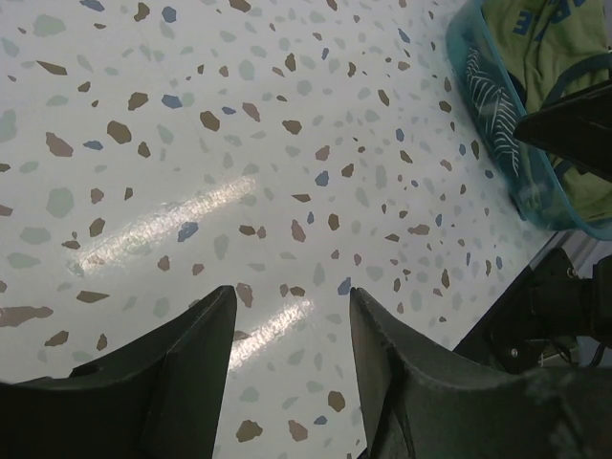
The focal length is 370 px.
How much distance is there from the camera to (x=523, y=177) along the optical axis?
1.439ft

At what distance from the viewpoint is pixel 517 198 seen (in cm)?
46.8

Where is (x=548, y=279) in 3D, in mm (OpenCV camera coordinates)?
(299, 60, 467)

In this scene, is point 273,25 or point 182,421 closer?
point 182,421

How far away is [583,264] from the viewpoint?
0.529m

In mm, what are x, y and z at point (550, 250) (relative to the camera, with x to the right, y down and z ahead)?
(324, 24, 502)

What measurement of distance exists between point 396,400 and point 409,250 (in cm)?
32.4

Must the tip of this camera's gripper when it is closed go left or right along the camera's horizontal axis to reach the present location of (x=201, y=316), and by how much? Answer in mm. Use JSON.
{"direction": "left", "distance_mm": 24}

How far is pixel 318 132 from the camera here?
362 millimetres

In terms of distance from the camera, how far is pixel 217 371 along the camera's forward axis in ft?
0.382

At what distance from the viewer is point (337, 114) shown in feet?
1.240

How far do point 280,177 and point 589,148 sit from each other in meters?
0.223

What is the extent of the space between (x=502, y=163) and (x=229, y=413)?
413mm

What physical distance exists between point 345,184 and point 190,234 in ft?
0.512

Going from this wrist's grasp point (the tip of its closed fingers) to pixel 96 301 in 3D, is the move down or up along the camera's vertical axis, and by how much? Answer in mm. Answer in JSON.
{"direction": "down", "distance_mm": 22}

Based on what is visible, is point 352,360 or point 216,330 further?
point 352,360

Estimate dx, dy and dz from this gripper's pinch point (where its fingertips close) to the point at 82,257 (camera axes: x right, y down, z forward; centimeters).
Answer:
(-14.6, -0.8, 10.0)

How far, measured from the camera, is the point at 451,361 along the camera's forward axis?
7.7 centimetres

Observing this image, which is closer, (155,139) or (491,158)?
(155,139)

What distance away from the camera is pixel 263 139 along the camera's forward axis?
1.088 ft

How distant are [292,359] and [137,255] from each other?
0.471ft

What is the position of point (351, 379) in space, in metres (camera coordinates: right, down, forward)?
(0.034, 0.127, 0.323)

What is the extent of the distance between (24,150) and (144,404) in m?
0.256

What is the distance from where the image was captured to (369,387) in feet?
0.333

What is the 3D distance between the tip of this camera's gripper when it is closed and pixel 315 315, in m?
0.178

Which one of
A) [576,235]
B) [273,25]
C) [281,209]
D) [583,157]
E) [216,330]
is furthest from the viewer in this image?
[576,235]

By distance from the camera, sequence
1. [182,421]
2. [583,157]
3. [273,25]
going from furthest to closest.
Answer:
[273,25], [583,157], [182,421]
